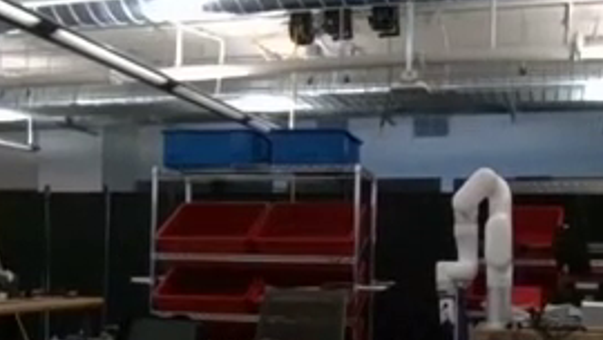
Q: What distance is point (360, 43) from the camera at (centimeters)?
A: 480 centimeters
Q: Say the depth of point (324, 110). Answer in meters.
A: 5.21 meters
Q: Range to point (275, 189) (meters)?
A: 3.78 meters
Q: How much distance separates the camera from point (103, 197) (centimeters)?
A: 488 centimeters
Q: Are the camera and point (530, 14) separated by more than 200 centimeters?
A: Yes
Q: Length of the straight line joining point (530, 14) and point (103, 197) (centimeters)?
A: 294 centimeters
